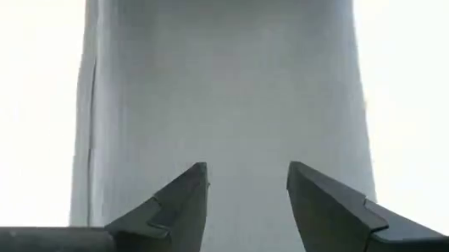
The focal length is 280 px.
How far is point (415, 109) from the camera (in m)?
0.168
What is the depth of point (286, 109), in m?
0.182
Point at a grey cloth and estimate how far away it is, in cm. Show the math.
Location: (223, 84)
Edge pixels: (78, 125), (365, 125)
Size in the image = 365 - 78 = 287 px
Physical size ≈ 18.8 cm
Depth = focal length · physical size / size in the image = 280 · 18.8 / 287 = 18.3 cm
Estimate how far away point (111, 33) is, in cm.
19.8
